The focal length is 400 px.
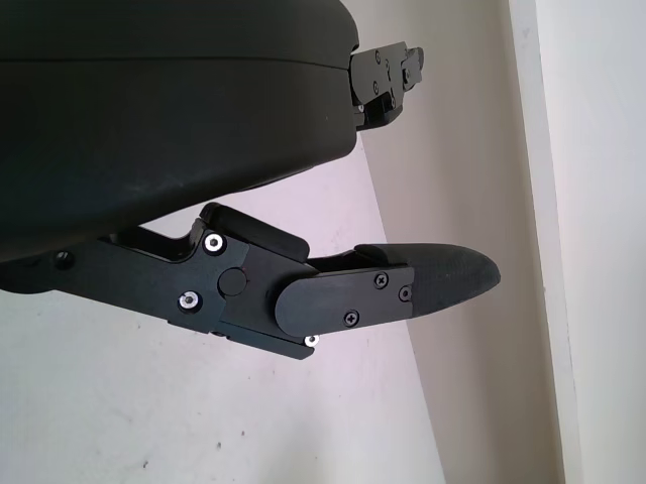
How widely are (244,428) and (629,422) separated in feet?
1.96

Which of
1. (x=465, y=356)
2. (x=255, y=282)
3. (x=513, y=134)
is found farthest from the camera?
(x=465, y=356)

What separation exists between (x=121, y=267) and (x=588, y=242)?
569 mm

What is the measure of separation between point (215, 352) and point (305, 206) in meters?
0.18

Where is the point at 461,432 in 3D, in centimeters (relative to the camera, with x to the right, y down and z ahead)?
(24.3, 33.8, 68.4)

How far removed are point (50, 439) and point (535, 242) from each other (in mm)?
537

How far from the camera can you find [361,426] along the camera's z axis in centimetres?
40.7

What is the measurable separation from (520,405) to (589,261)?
268 millimetres

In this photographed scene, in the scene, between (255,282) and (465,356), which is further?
(465,356)

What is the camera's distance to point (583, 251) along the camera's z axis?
504 millimetres

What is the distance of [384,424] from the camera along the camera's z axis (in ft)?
1.52

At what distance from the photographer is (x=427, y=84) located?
50.3 centimetres

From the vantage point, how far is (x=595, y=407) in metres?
0.57

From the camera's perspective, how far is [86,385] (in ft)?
0.54

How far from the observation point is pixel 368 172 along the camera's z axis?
56.6cm

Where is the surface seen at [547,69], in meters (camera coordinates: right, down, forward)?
(0.255, -0.192, 0.444)

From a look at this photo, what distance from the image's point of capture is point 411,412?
564mm

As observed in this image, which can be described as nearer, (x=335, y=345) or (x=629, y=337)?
(x=335, y=345)

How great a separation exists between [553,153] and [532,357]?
30.5 centimetres

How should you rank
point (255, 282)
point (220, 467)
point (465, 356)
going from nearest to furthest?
point (255, 282)
point (220, 467)
point (465, 356)

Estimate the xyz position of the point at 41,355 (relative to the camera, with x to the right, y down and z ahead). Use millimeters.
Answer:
(-107, 45, 150)

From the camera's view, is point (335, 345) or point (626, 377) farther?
point (626, 377)

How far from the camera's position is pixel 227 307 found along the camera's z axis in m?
0.08
